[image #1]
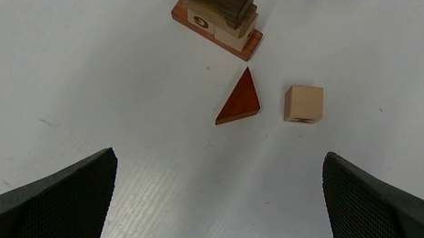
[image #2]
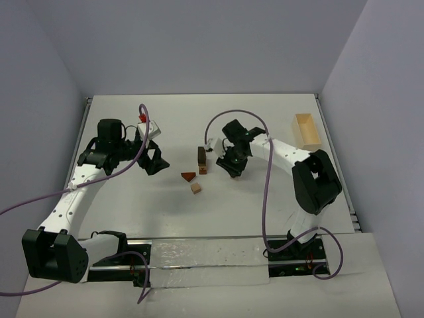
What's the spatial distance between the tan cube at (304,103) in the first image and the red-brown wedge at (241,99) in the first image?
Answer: Straight line: 5.8 cm.
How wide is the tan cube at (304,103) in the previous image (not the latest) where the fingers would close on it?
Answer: Roughly 3.5 cm.
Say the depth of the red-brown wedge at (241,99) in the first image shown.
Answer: Maybe 32.3 cm.
